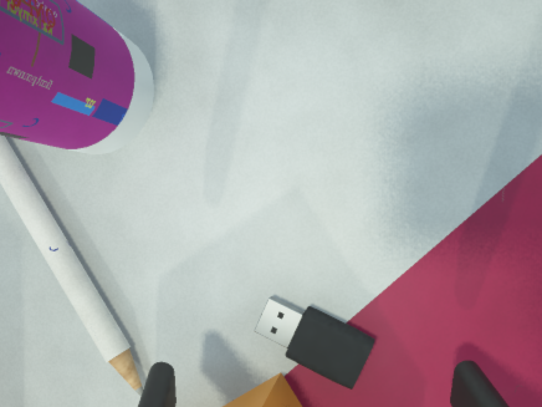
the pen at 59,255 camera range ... 172 millimetres.
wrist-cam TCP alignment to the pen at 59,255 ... Left 83 millimetres, up 21 millimetres.
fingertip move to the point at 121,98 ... Left 56 millimetres, up 73 millimetres, forward 39 millimetres.
